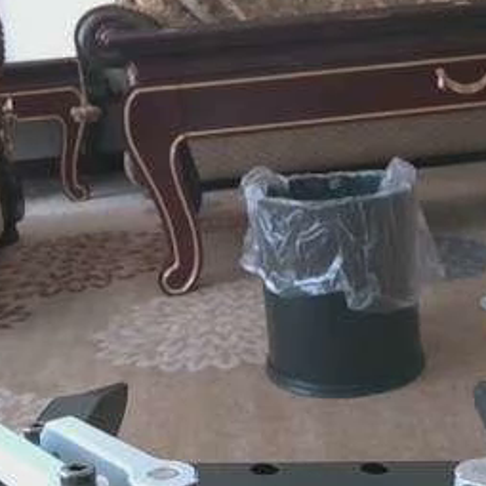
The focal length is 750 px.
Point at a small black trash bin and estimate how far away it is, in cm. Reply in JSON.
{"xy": [340, 244], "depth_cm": 94.4}
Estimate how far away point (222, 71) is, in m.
1.42
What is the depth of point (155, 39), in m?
1.34
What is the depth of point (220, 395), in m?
1.03
